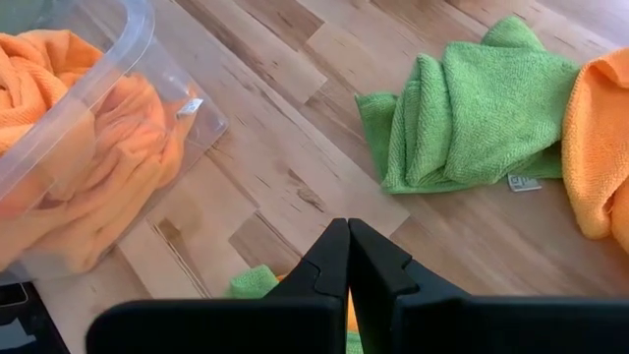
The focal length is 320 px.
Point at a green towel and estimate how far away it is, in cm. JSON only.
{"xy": [466, 131], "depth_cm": 22.1}
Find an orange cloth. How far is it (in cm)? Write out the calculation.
Pixel: (595, 142)
Endpoints: (595, 59), (595, 238)
Span in pixels = 238 - 59 = 179 px
Actual span ~ 13.0 cm
Distance from the camera = focal length * actual span / span in pixels = 320 * 13.0 / 179 = 23.2 cm
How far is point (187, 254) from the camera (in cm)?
30.2
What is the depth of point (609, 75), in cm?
23.2
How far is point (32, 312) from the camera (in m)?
0.311
